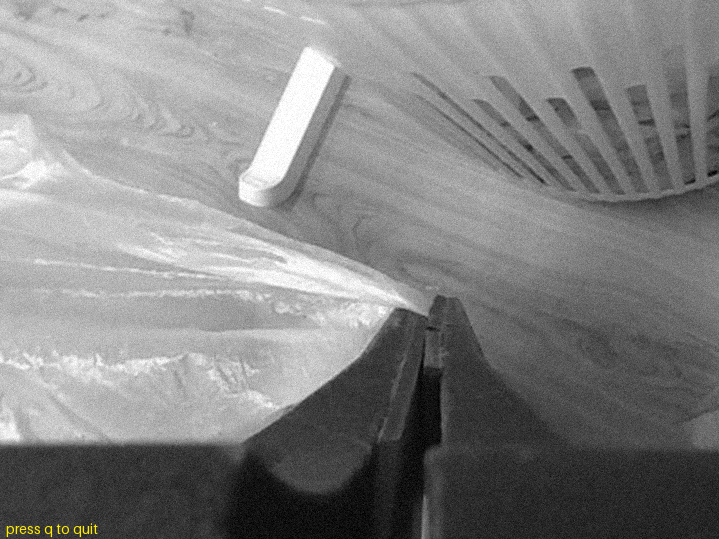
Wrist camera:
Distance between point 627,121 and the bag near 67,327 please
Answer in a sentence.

That's roughly 19.8 cm.

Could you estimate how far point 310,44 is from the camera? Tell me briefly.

25.2 cm.

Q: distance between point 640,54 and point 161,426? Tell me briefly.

approx 15.9 cm

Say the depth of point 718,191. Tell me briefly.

Close to 42.4 cm.

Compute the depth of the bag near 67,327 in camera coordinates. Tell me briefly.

Roughly 17.6 cm.

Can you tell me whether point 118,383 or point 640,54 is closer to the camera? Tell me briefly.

Should be point 118,383.

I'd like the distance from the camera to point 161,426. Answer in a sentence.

I'd say 16.8 cm.

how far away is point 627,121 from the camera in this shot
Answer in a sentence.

I'd say 27.3 cm.

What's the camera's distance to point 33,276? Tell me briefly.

Close to 18.2 cm.

